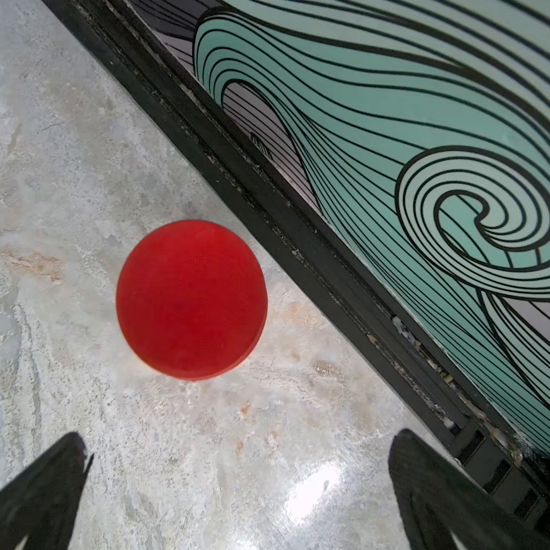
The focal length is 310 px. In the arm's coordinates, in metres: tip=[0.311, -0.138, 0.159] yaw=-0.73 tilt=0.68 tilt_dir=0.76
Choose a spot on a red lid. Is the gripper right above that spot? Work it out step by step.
Red lid: at (191, 300)
Going straight down, the gripper lands at: (220, 384)
Offset right in the image ≈ -0.017 m
Offset up in the image ≈ 0.046 m
Image right, in the arm's axes = (cos(yaw), sin(yaw)) = (cos(-0.73), sin(-0.73)) = (0.745, -0.667)
Image up, in the arm's axes = (-sin(yaw), cos(yaw)) = (0.667, 0.745)
Move = offset right × image right + offset up × image up = -0.017 × (0.745, -0.667) + 0.046 × (0.667, 0.745) = (0.018, 0.046) m
New position = tip + move = (0.311, -0.138) + (0.018, 0.046) = (0.329, -0.092) m
Length of the move = √(0.018² + 0.046²) = 0.049 m
Lined up (within 0.02 m)? 0.049 ≥ 0.02, so no
